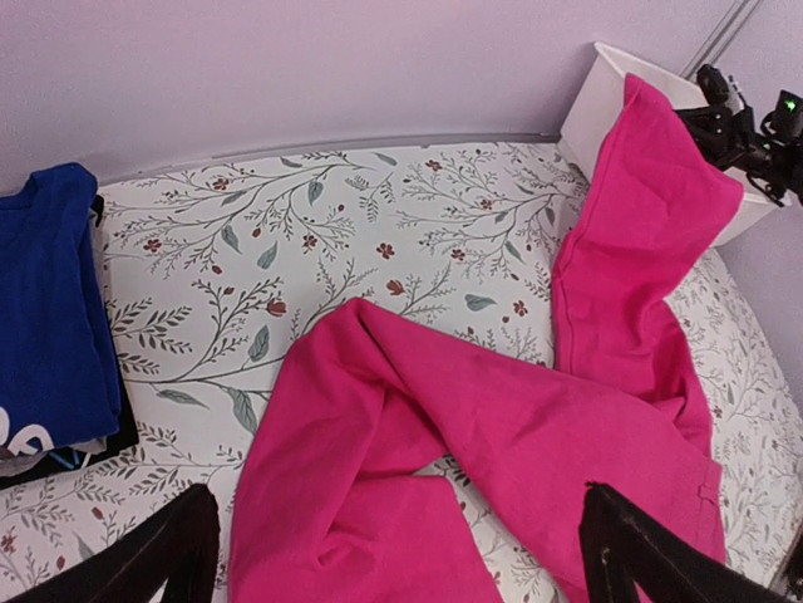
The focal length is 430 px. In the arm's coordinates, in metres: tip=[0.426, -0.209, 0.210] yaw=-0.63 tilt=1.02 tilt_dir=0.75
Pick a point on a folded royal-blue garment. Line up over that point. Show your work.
Folded royal-blue garment: at (44, 314)
Spot straight below the gripper: (320, 521)
Gap right in the picture ≈ -0.188 m
Gap up in the picture ≈ 0.091 m
Picture right, in the arm's axes = (cos(yaw), sin(yaw)) = (cos(-0.63), sin(-0.63)) = (0.808, -0.589)
Picture up, in the arm's axes = (-sin(yaw), cos(yaw)) = (0.589, 0.808)
Move = gap right × picture right + gap up × picture up = -0.188 × (0.808, -0.589) + 0.091 × (0.589, 0.808) = (-0.098, 0.184) m
Goal = tip + move = (0.426, -0.209) + (-0.098, 0.184) = (0.328, -0.025) m
Distance to move = √((-0.098)² + 0.184²) = 0.208 m
Already lined up (within 0.02 m)? 0.208 ≥ 0.02, so no
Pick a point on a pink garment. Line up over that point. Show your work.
Pink garment: at (527, 427)
Spot straight below the gripper: (320, 521)
Gap right in the picture ≈ 0.146 m
Gap up in the picture ≈ 0.067 m
Picture right, in the arm's axes = (cos(yaw), sin(yaw)) = (cos(-0.63), sin(-0.63)) = (0.808, -0.589)
Picture up, in the arm's axes = (-sin(yaw), cos(yaw)) = (0.589, 0.808)
Move = gap right × picture right + gap up × picture up = 0.146 × (0.808, -0.589) + 0.067 × (0.589, 0.808) = (0.157, -0.032) m
Goal = tip + move = (0.426, -0.209) + (0.157, -0.032) = (0.583, -0.241) m
Distance to move = √(0.157² + (-0.032)²) = 0.160 m
Already lined up (within 0.02 m)? 0.160 ≥ 0.02, so no
